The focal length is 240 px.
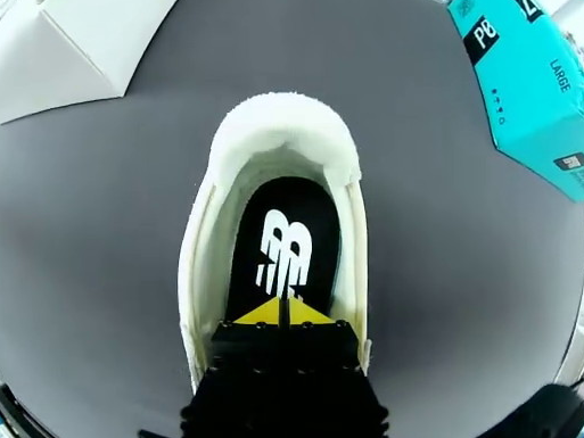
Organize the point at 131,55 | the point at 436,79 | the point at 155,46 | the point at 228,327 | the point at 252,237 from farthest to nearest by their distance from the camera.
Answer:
the point at 436,79 > the point at 155,46 > the point at 131,55 > the point at 252,237 > the point at 228,327

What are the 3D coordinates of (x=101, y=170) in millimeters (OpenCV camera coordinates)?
(-171, -43, 162)

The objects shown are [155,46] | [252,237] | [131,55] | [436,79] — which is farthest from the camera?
[436,79]

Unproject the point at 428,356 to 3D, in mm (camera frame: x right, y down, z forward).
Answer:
(133, 135, 176)

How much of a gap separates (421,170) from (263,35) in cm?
19.7

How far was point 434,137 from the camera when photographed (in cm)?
19.0

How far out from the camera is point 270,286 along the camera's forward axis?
123mm

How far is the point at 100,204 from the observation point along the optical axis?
160mm

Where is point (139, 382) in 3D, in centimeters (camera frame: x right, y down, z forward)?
(-14.3, 15.8, 15.2)

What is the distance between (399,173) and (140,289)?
0.23 m

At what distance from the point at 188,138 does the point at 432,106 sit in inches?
9.11

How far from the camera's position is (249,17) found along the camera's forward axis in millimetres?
184

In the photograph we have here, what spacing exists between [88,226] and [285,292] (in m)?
0.19

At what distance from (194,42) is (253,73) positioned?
0.266 ft

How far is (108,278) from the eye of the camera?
157 millimetres

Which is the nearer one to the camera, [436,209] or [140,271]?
[140,271]

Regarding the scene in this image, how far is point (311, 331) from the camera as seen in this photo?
78mm

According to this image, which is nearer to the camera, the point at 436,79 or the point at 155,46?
the point at 155,46

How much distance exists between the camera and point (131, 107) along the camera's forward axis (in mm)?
167

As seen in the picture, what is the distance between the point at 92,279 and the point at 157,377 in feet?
0.35

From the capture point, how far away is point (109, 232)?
0.16 meters

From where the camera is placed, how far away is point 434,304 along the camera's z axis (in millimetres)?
179

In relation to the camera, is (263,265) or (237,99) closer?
(263,265)
